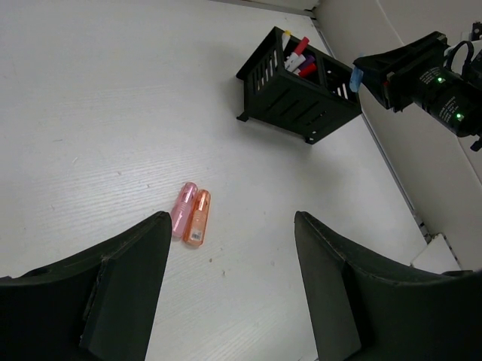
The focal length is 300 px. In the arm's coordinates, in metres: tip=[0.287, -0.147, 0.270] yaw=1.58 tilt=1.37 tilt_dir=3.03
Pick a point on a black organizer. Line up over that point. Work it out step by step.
Black organizer: pixel (310, 107)
Going straight down, the gripper lands at: (129, 280)
Offset right in the image ≈ 0.239 m
Offset up in the image ≈ 0.291 m
Image right, in the arm's axes = (cos(yaw), sin(yaw)) = (cos(1.58), sin(1.58)) = (-0.009, 1.000)
Image up, in the arm's axes = (-sin(yaw), cos(yaw)) = (-1.000, -0.009)
Move = offset right × image right + offset up × image up = 0.239 × (-0.009, 1.000) + 0.291 × (-1.000, -0.009) = (-0.293, 0.236) m
New position = tip + move = (0.287, -0.147) + (-0.293, 0.236) = (-0.006, 0.089) m
Distance to move = √((-0.293)² + 0.236²) = 0.376 m
Lined up before moving (within 0.02 m)? 0.376 ≥ 0.02, so no
